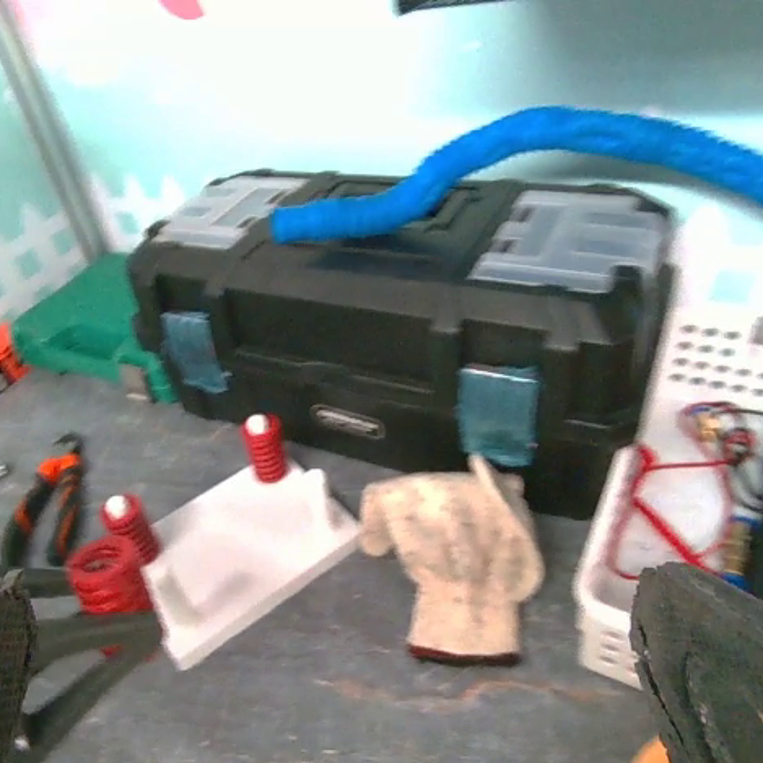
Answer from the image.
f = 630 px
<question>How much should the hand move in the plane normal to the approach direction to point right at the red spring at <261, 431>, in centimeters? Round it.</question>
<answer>left: 4 / down: 18</answer>
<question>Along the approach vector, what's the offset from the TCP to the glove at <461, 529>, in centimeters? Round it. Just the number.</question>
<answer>25</answer>
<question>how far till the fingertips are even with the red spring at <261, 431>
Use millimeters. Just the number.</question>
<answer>344</answer>
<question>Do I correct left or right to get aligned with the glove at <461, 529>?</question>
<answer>right</answer>
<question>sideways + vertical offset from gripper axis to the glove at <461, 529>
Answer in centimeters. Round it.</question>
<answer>right: 9 / down: 19</answer>
